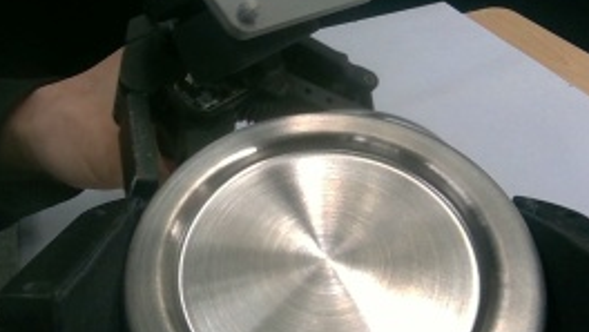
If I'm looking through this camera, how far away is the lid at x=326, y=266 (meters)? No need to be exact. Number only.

0.08

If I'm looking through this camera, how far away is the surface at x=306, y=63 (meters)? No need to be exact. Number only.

0.21

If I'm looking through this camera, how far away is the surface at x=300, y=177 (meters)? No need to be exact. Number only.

0.09

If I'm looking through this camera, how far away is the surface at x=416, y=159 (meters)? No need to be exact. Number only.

0.09

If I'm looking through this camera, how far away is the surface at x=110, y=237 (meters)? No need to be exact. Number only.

0.07

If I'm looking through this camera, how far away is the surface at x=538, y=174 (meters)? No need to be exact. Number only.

0.38

